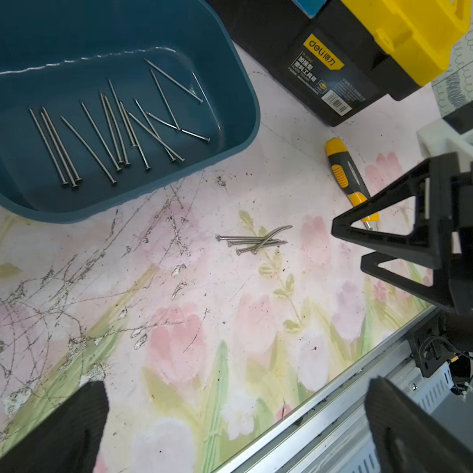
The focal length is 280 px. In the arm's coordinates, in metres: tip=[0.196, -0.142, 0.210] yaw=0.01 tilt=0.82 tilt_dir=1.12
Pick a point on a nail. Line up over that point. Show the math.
Nail: at (65, 183)
Where the gripper would land: (149, 344)
Gap right in the image ≈ -0.086 m
Gap up in the image ≈ 0.135 m
Image right, in the arm's axes = (cos(yaw), sin(yaw)) = (cos(0.01), sin(0.01)) = (1.000, 0.010)
Image up, in the arm's axes = (-sin(yaw), cos(yaw)) = (-0.010, 1.000)
Move = gap right · image right + gap up · image up = -0.086 · (1.000, 0.010) + 0.135 · (-0.010, 1.000) = (-0.087, 0.134) m
New position = tip + move = (0.196, -0.142) + (-0.087, 0.134) = (0.109, -0.008) m
Distance to move = √((-0.087)² + 0.134²) = 0.160 m
Lined up before the move (within 0.02 m)? 0.160 ≥ 0.02, so no
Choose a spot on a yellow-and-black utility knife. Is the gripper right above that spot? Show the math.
Yellow-and-black utility knife: at (344, 168)
Where the gripper would land: (149, 344)
Gap right in the image ≈ 0.255 m
Gap up in the image ≈ 0.218 m
Image right, in the arm's axes = (cos(yaw), sin(yaw)) = (cos(0.01), sin(0.01)) = (1.000, 0.010)
Image up, in the arm's axes = (-sin(yaw), cos(yaw)) = (-0.010, 1.000)
Move = gap right · image right + gap up · image up = 0.255 · (1.000, 0.010) + 0.218 · (-0.010, 1.000) = (0.253, 0.221) m
New position = tip + move = (0.196, -0.142) + (0.253, 0.221) = (0.449, 0.079) m
Distance to move = √(0.253² + 0.221²) = 0.336 m
Lined up (within 0.02 m)? 0.336 ≥ 0.02, so no
